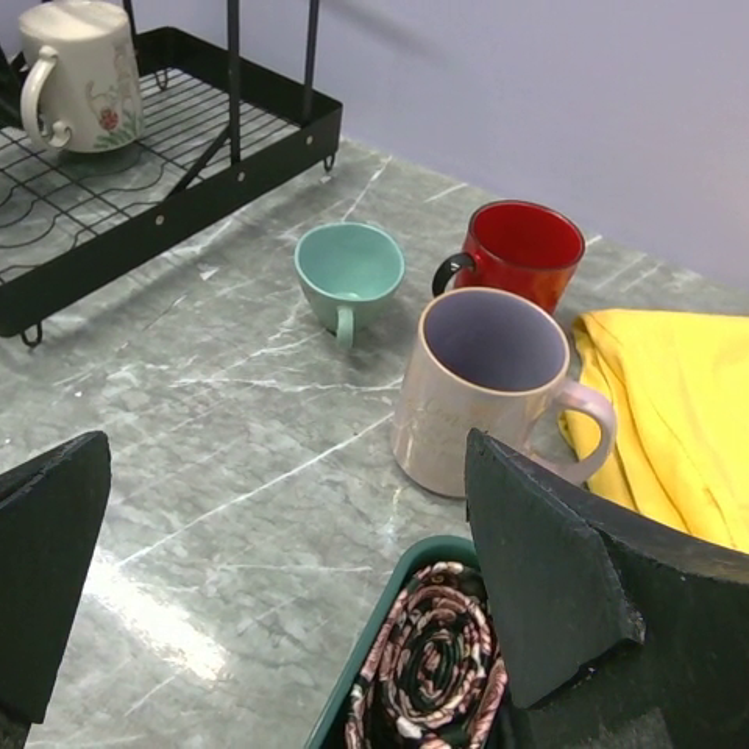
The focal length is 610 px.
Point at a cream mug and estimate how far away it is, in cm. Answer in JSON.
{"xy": [83, 70], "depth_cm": 57.2}
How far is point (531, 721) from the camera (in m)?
0.10
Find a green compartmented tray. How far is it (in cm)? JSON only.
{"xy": [395, 582], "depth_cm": 29.0}
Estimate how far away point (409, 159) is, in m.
0.70
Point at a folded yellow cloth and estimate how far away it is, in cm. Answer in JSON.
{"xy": [699, 422], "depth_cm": 42.5}
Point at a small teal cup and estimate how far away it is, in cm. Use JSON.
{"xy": [348, 269], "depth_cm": 52.1}
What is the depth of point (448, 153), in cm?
66.5
